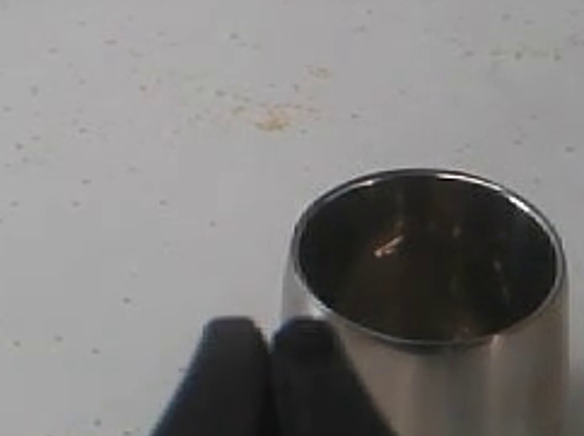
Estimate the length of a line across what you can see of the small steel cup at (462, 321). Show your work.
True size ≈ 8.3 cm
Opposite edges: (344, 186), (558, 431)
Apparent size = √((558 − 344)² + (431 − 186)²) = 325 px
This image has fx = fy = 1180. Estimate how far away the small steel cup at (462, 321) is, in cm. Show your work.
Depth = focal length × true size / apparent size = 1180 × 8.3 / 325 = 30.1 cm
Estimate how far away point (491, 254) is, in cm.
31.8
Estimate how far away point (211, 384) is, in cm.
10.0
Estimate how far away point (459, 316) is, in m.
0.332
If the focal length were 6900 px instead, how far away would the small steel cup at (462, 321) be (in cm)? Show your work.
Depth = focal length × true size / apparent size = 6900 × 8.3 / 325 = 176.2 cm
